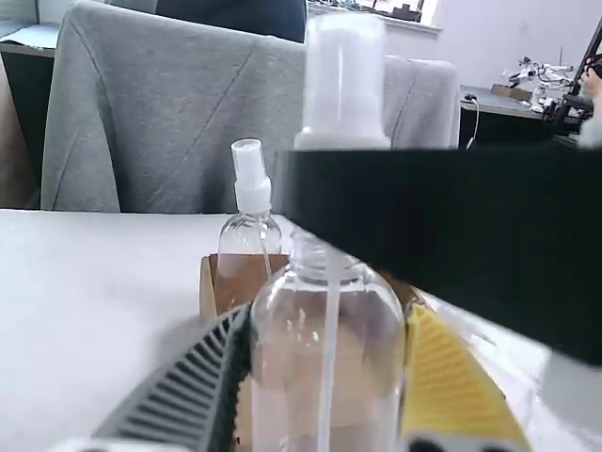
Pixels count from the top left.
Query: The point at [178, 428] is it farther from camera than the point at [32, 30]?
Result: No
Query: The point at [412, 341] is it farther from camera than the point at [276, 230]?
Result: No
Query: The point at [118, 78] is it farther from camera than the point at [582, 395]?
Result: Yes
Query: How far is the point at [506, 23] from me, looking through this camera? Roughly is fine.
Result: It's 2385 mm away.
